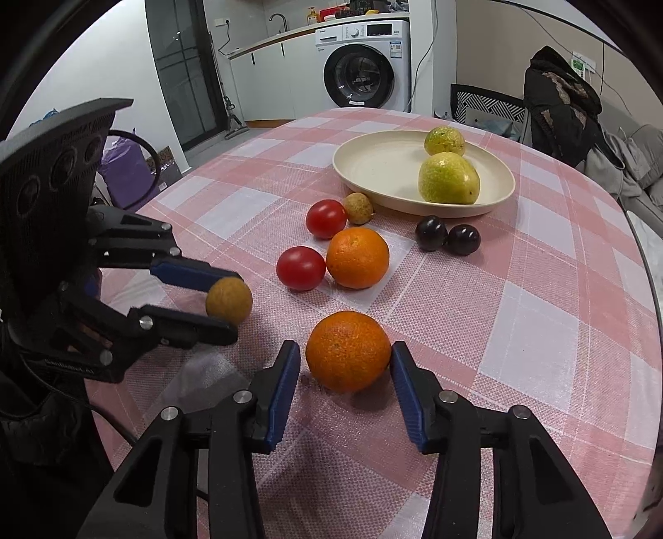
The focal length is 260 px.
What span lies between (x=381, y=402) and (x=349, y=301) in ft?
0.226

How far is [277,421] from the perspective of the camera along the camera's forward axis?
76 millimetres

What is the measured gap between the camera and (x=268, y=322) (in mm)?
161

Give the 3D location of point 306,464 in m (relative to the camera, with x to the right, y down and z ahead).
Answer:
(-0.018, 0.090, 0.105)

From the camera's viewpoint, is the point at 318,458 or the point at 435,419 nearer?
the point at 435,419

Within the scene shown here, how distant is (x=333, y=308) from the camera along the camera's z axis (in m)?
0.163

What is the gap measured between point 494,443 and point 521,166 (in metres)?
0.402

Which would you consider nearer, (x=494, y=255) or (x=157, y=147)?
(x=494, y=255)

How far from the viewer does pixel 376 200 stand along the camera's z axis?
20.4 centimetres

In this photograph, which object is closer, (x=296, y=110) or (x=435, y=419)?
(x=435, y=419)

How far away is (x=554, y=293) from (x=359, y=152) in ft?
0.867

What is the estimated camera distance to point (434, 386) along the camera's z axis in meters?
0.087

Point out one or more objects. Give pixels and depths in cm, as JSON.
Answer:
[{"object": "orange", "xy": [347, 351], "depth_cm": 11.0}]

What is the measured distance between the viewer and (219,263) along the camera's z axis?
0.201 m

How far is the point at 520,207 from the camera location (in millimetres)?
220

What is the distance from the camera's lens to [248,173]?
1.025 feet

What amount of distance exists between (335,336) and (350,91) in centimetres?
180.5

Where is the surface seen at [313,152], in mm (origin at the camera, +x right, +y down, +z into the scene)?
(-44, -197, 335)
